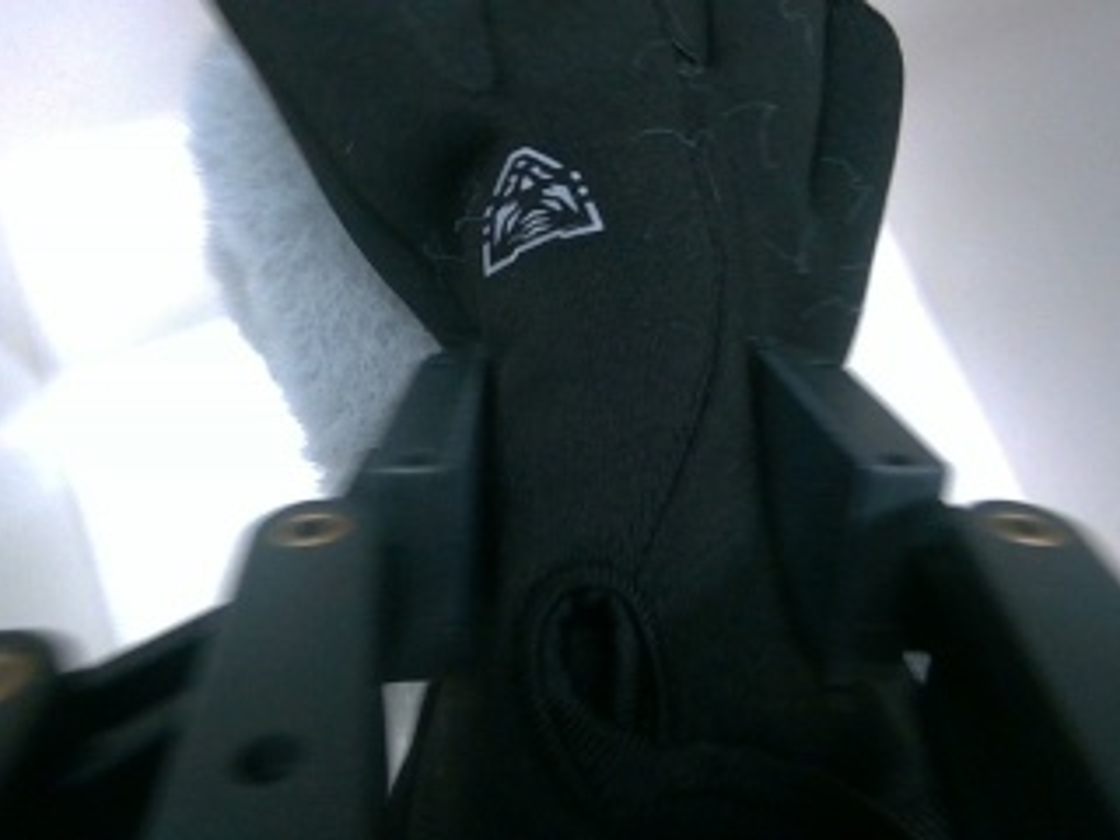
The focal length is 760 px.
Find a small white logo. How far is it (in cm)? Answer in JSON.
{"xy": [540, 211], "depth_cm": 10.5}
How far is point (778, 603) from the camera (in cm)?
8.9
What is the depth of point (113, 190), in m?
0.182
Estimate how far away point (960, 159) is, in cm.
21.1
